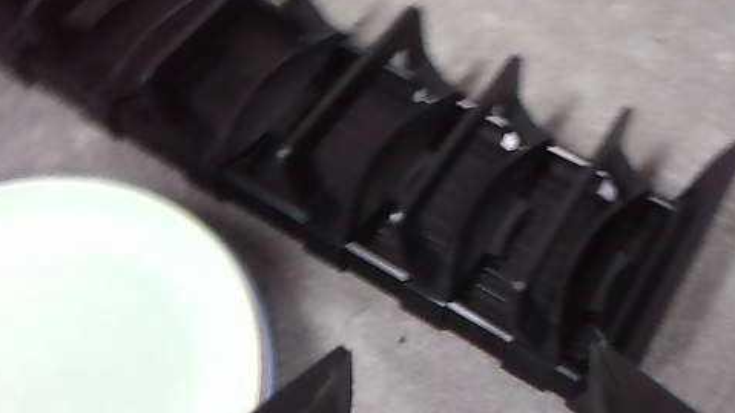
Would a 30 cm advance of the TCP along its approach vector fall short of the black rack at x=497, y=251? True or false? False.
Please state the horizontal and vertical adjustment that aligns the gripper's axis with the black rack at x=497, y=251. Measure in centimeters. The gripper should go 1.4 cm right and 7.3 cm down.
